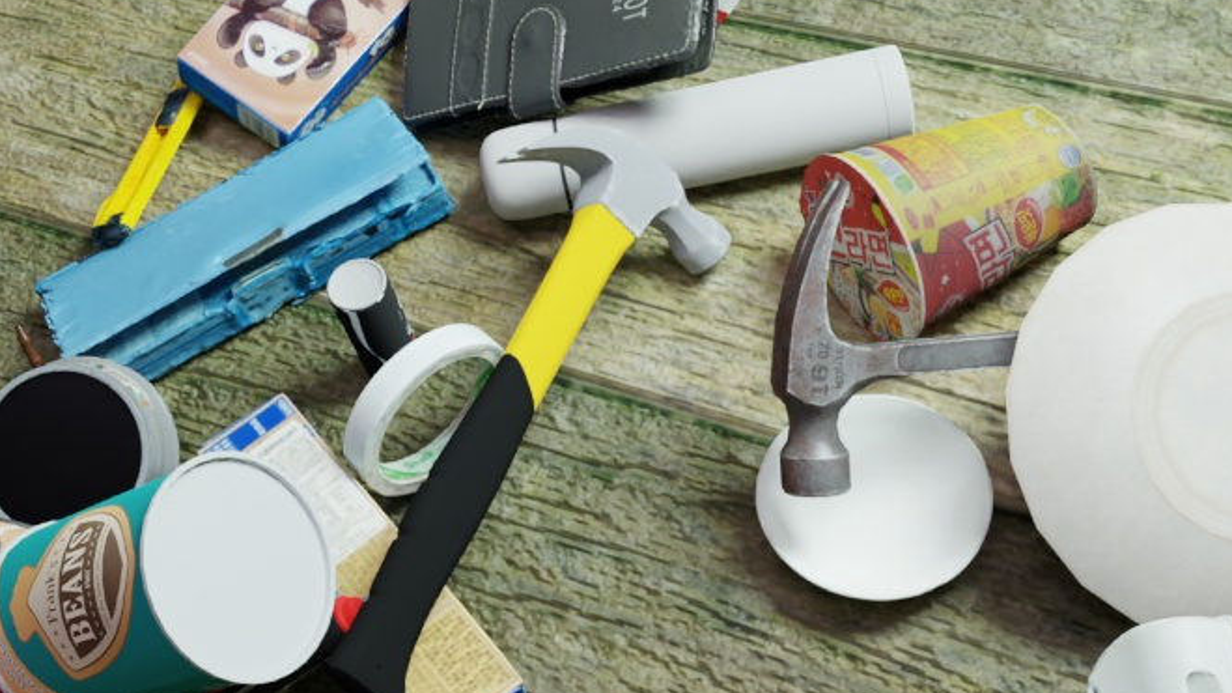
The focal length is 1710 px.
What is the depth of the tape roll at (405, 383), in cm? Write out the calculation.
Opposite edges: (467, 324), (368, 489)
Actual span parallel to the image plane ≈ 9.5 cm
Span in the image = √((467 − 368)² + (489 − 324)²) = 192 px
Distance = focal length × actual span / span in the image = 1710 × 9.5 / 192 = 84.6 cm
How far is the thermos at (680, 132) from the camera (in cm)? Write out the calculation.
Opposite edges: (481, 183), (912, 91)
Actual span parallel to the image plane ≈ 23.5 cm
Span in the image = √((912 − 481)² + (183 − 91)²) = 441 px
Distance = focal length × actual span / span in the image = 1710 × 23.5 / 441 = 91.1 cm
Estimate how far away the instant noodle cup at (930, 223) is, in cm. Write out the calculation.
Opposite edges: (830, 255), (1097, 191)
Actual span parallel to the image plane ≈ 13.3 cm
Span in the image = √((1097 − 830)² + (255 − 191)²) = 275 px
Distance = focal length × actual span / span in the image = 1710 × 13.3 / 275 = 82.7 cm
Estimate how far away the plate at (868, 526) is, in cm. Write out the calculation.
Opposite edges: (755, 496), (992, 496)
Actual span parallel to the image plane ≈ 10.9 cm
Span in the image = 992 − 755 = 237 px
Distance = focal length × actual span / span in the image = 1710 × 10.9 / 237 = 78.6 cm
